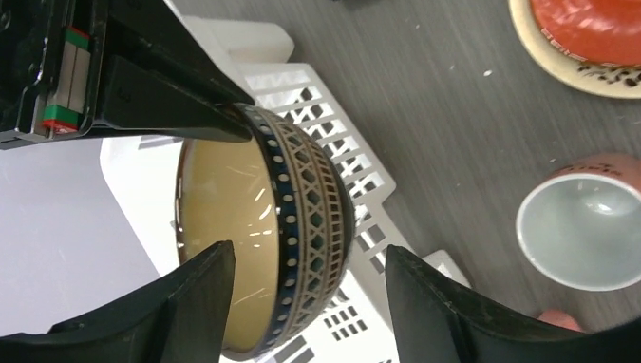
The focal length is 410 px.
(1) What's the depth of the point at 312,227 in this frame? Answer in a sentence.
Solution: The point at 312,227 appears at a camera distance of 155 mm.
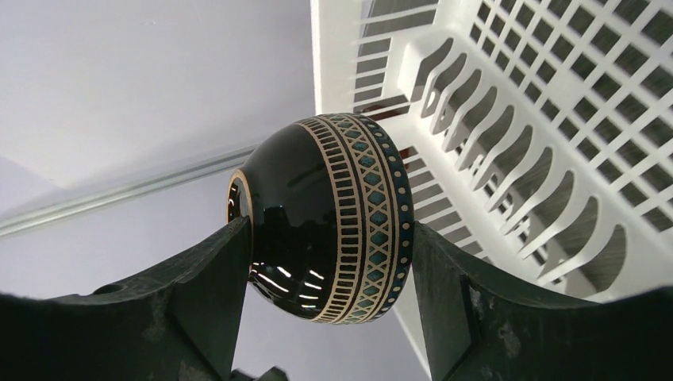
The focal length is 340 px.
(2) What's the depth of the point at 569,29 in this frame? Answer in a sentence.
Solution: The point at 569,29 appears at a camera distance of 224 mm.
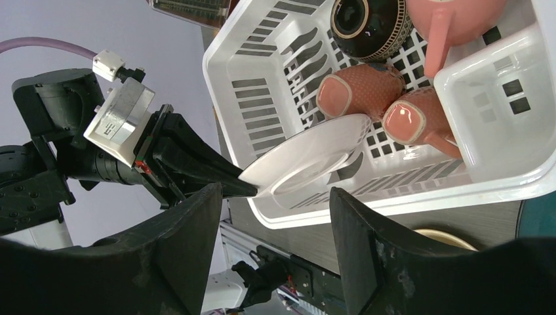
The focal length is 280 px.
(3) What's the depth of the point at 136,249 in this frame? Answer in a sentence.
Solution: The point at 136,249 appears at a camera distance of 64 mm.
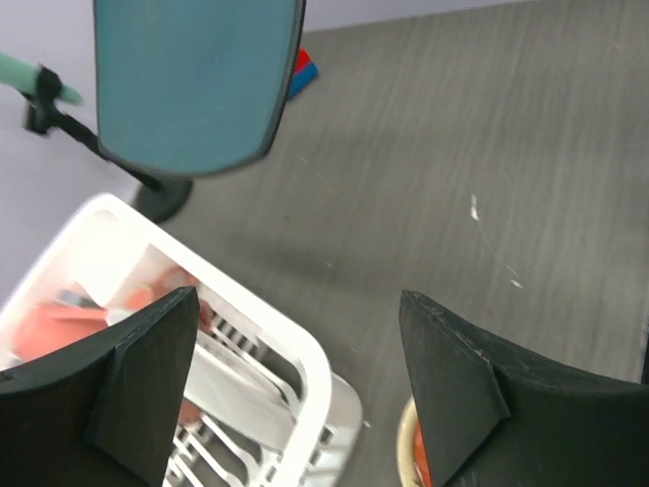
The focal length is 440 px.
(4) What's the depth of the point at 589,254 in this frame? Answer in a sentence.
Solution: The point at 589,254 appears at a camera distance of 383 mm.
